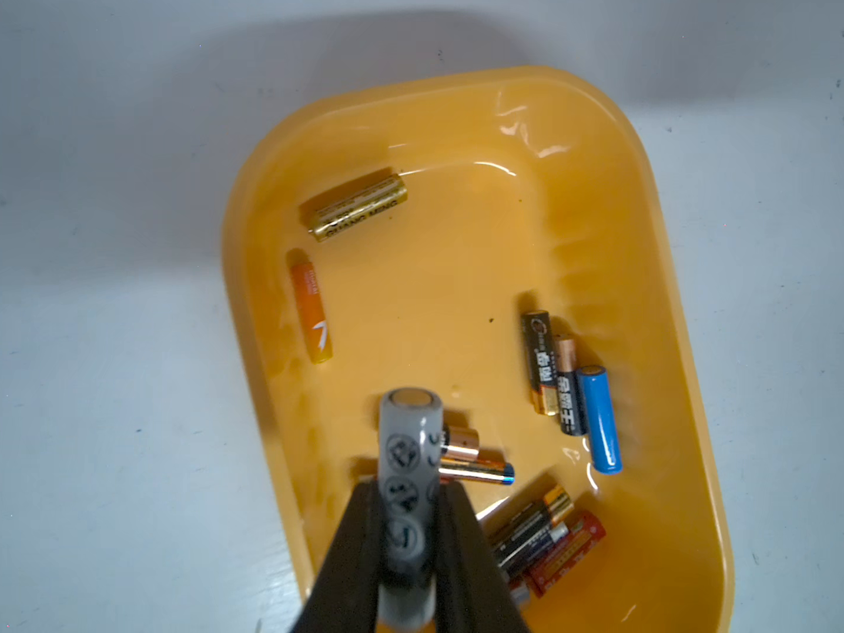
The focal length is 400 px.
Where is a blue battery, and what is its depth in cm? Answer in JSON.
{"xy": [590, 374], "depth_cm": 19.7}
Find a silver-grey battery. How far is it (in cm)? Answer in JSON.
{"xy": [410, 425], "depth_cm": 8.5}
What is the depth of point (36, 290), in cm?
16.6
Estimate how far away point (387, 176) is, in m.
0.19
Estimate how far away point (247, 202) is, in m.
0.12
